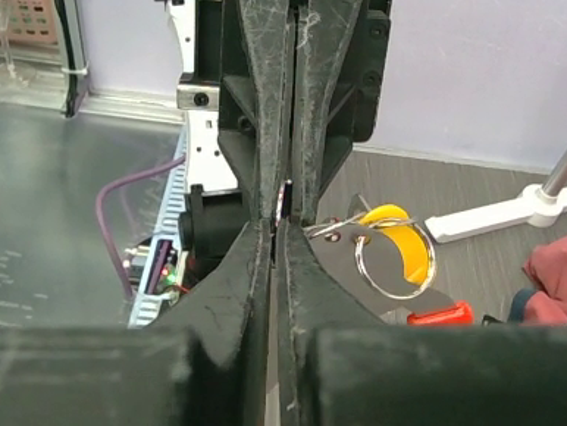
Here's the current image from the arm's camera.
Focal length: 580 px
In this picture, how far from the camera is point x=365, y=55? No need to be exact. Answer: Around 8 in.
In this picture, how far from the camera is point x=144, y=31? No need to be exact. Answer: Around 31 in.
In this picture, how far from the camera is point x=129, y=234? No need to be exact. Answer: Around 28 in.
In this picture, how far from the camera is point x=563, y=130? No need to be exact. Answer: Around 35 in.
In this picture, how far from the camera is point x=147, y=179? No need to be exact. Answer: Around 30 in.
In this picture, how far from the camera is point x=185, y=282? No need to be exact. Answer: Around 26 in.
